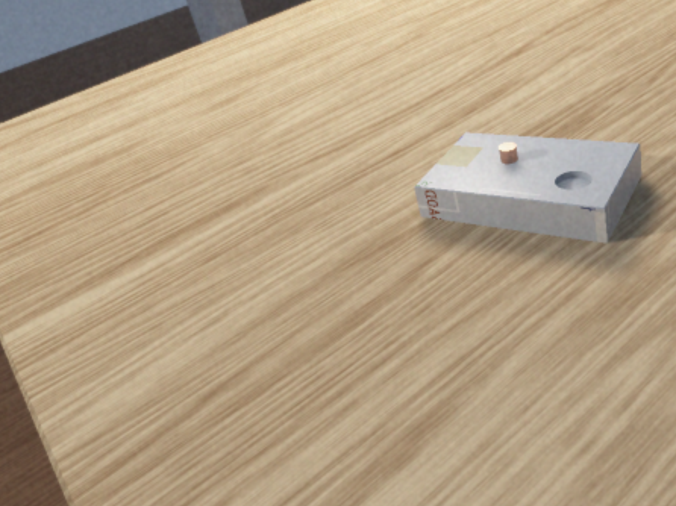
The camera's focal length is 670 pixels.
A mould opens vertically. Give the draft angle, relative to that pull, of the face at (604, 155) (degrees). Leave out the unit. 90
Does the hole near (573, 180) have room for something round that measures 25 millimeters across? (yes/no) No
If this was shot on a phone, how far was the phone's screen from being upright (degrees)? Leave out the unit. 33
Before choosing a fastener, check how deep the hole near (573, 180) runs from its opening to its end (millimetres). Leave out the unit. 3
